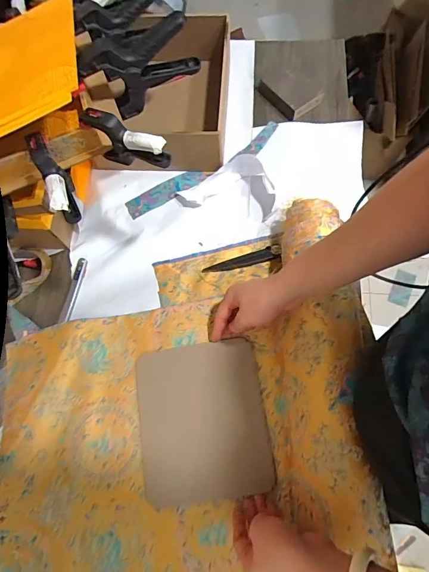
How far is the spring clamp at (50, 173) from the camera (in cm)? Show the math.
Opposite edges: (38, 133), (70, 224)
Physical span ≈ 10.9 cm
Apparent span = √((70 − 38)² + (224 − 133)²) = 96 px
Focal length ≈ 380 px
Depth = focal length × physical span ÷ apparent span = 380 × 10.9 ÷ 96 = 43.1 cm
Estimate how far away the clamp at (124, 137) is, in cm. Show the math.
Opposite edges: (80, 120), (170, 163)
Physical span ≈ 11.7 cm
Apparent span = √((170 − 80)² + (163 − 120)²) = 100 px
Depth = focal length × physical span ÷ apparent span = 380 × 11.7 ÷ 100 = 44.5 cm
